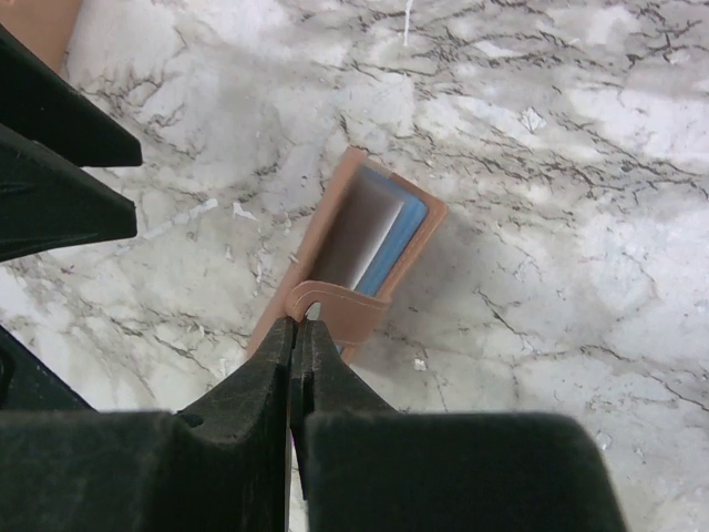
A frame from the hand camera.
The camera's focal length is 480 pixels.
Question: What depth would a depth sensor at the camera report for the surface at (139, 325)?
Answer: The depth is 30.6 centimeters.

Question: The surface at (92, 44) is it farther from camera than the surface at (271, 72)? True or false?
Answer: true

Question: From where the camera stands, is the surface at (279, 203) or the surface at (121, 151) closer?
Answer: The closer one is the surface at (121, 151).

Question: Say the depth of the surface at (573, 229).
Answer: It's 21.2 centimeters away.

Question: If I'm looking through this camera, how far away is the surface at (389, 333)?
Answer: 24.3 centimeters or so.

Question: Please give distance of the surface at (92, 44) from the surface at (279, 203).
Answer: I get 18.9 centimeters.

